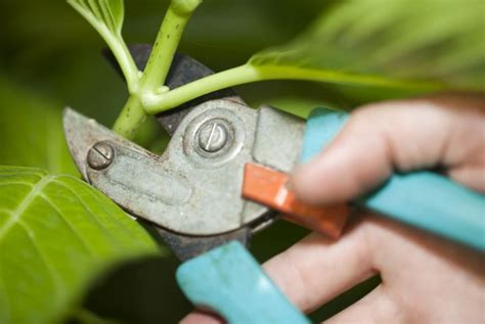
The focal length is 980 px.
Q: I'm about to grab the pivot bolt at pixel (213, 136). How wide is it, in centimetres? Round it.
A: 1 cm.
Q: Could you tell me the width of the blue handle grip at pixel (235, 287), in centimetres? Round it.
A: 2 cm.
Q: Where along the depth axis is the shear jaw at pixel (177, 171), counting from the camera, in centimetres? Round it.
A: 34 cm.
Q: What distance is the blue handle grip at pixel (235, 287) from the camera at, in centimetres? Round it.
A: 32 cm.
